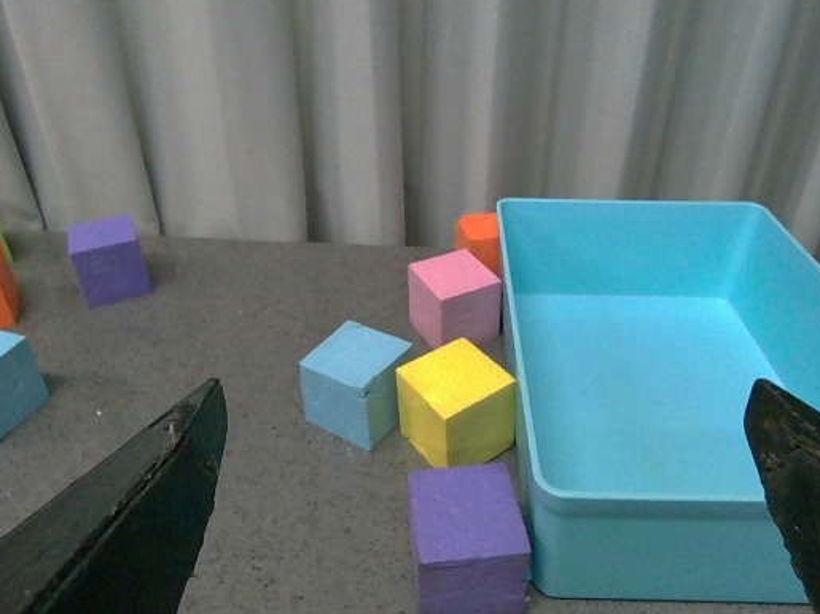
To avoid the block at 347,374, the gripper should sidestep right.
The way the block at 347,374 must go, vertically in the frame, to land at the purple cube at 468,532 is down.
